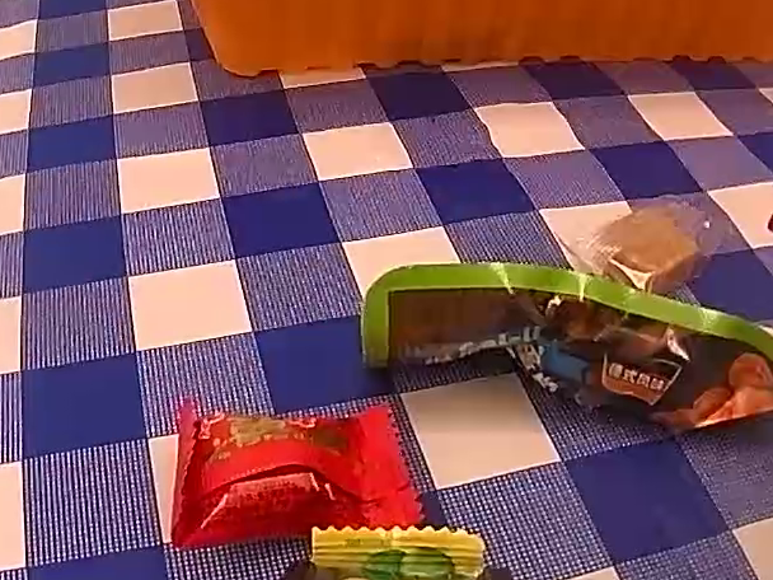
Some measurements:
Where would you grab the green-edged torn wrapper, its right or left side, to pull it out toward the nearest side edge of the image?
right

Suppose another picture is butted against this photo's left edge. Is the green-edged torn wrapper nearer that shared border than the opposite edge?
no

